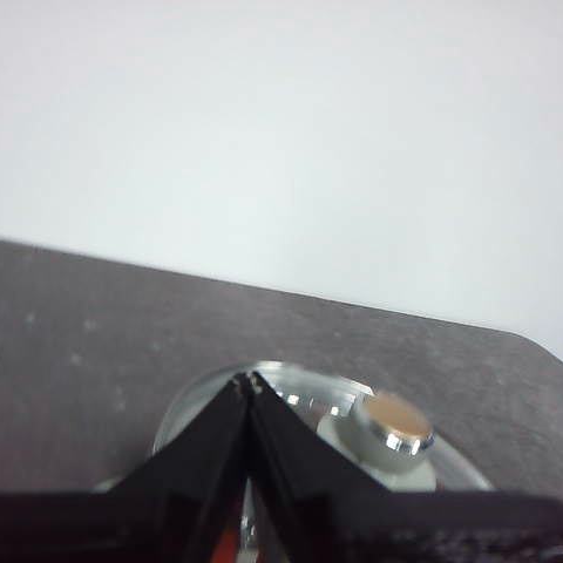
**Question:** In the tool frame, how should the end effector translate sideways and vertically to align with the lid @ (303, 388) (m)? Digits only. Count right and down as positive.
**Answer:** (0.042, 0.143)

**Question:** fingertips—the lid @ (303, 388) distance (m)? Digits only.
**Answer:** 0.275

